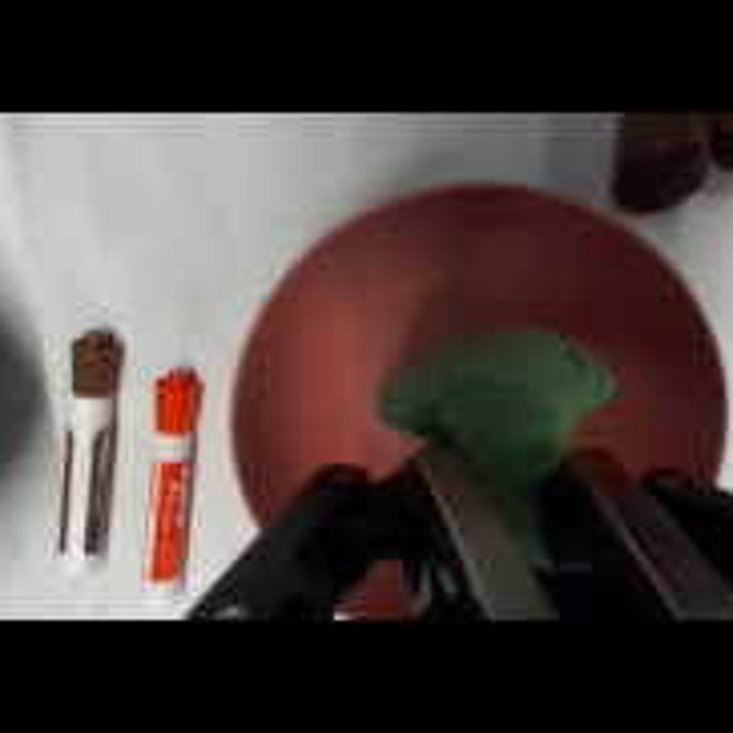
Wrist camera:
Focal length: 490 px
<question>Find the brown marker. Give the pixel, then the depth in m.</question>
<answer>(90, 449), 0.24 m</answer>
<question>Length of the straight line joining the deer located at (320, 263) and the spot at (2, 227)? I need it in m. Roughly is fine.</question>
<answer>I don't see a deer.</answer>
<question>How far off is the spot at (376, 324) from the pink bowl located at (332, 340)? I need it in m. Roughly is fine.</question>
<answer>approx. 0.02 m</answer>
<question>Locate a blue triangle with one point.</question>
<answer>There isn't a blue triangle in this view.</answer>
